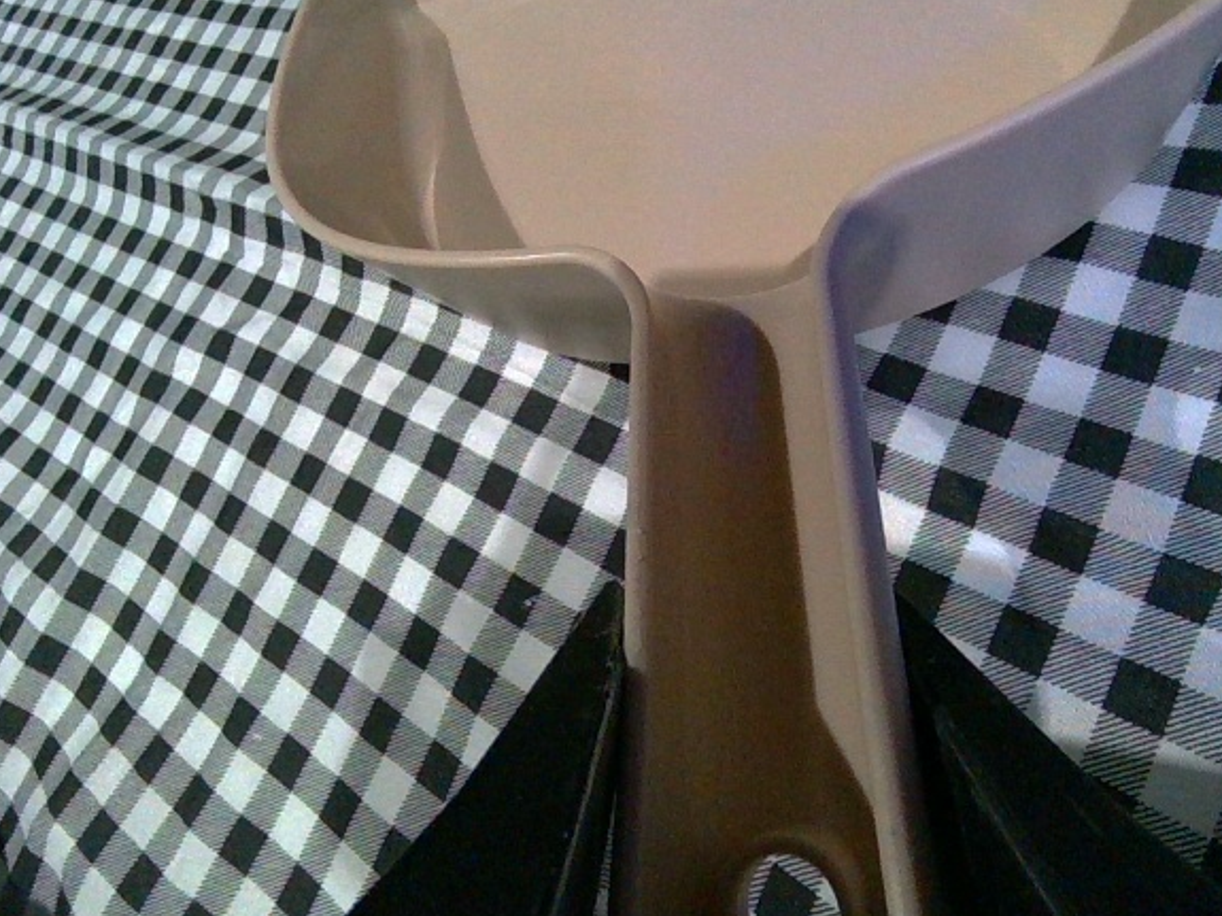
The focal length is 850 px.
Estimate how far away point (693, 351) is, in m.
0.113
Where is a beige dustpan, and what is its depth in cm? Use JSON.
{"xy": [702, 145], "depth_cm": 19.8}
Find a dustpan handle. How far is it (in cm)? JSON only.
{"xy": [768, 740], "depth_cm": 9.0}
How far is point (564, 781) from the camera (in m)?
0.069
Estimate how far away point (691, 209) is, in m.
0.192
